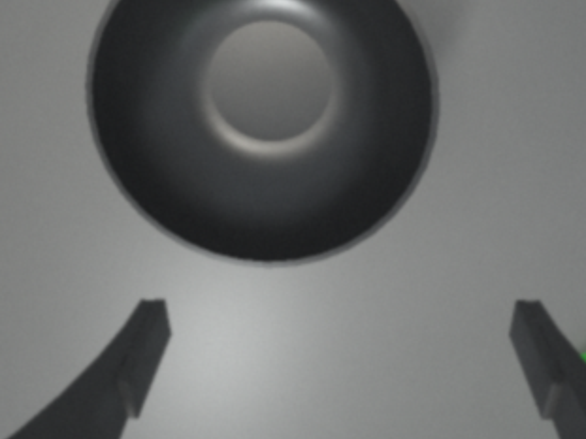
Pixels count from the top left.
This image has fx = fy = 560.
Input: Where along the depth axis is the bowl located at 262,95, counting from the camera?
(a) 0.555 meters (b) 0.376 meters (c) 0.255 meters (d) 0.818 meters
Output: c
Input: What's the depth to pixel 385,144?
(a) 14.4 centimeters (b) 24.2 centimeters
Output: b
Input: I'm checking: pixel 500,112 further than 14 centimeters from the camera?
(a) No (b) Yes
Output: b
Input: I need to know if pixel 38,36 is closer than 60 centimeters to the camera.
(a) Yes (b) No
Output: a
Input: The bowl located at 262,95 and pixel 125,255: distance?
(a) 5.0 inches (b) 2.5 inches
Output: a
